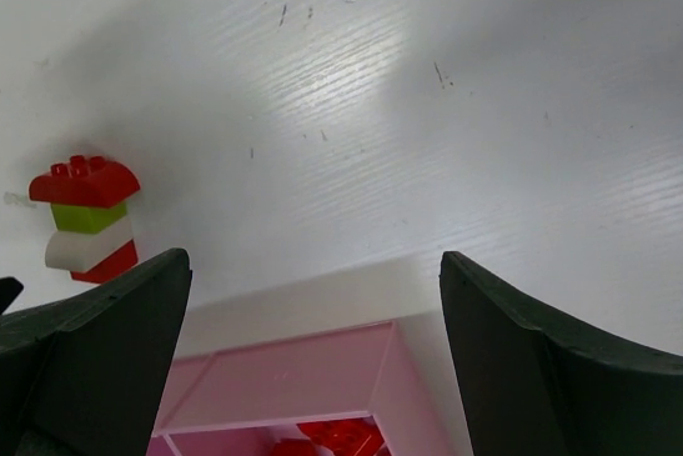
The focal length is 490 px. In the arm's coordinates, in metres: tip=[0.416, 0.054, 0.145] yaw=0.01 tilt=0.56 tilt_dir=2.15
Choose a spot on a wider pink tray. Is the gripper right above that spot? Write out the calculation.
Wider pink tray: at (230, 401)
Where the gripper would land: (399, 144)
Gap right in the image ≈ -0.084 m
Gap up in the image ≈ -0.157 m
Image right, in the arm's axes = (cos(yaw), sin(yaw)) = (cos(0.01), sin(0.01)) = (1.000, 0.010)
Image up, in the arm's axes = (-sin(yaw), cos(yaw)) = (-0.010, 1.000)
Move = gap right * image right + gap up * image up = -0.084 * (1.000, 0.010) + (-0.157) * (-0.010, 1.000) = (-0.082, -0.158) m
New position = tip + move = (0.416, 0.054) + (-0.082, -0.158) = (0.334, -0.104) m
Distance to move = sqrt((-0.082)^2 + (-0.158)^2) = 0.178 m
Lined up (within 0.02 m)? 0.178 >= 0.02, so no
